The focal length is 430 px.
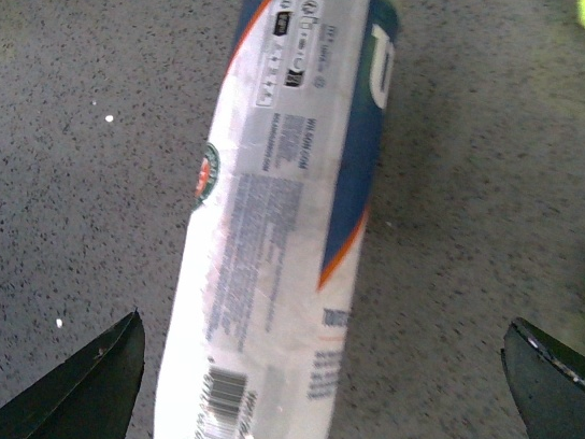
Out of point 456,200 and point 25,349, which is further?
point 25,349

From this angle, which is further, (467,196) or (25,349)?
(25,349)

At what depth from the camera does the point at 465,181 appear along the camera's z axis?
202mm

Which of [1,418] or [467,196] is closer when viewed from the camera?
[1,418]

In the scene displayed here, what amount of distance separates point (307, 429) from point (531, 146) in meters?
0.16

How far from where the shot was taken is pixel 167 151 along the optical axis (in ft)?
0.78

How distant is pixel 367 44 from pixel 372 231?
0.283 ft

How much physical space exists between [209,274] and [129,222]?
10.7 cm

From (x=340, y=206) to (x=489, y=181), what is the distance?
0.09m

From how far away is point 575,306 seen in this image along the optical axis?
0.18 meters

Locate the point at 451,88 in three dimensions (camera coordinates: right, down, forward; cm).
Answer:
(7.7, -6.4, 21.2)

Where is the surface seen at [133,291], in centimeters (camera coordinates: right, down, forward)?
(-8.6, 3.9, 22.8)

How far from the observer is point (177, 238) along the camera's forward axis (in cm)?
22.8

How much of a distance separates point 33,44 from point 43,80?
0.093 ft

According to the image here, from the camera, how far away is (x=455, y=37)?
21.6cm

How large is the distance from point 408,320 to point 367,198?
0.07 m

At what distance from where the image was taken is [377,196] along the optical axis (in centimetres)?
21.0

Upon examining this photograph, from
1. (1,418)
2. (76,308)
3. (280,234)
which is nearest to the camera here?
(1,418)

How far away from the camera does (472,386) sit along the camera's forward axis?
0.19 meters

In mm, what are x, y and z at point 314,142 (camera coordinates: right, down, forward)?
(8, -27, 152)

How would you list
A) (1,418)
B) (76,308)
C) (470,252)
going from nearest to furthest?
(1,418)
(470,252)
(76,308)

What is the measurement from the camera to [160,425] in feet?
0.49

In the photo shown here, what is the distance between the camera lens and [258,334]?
14.4cm
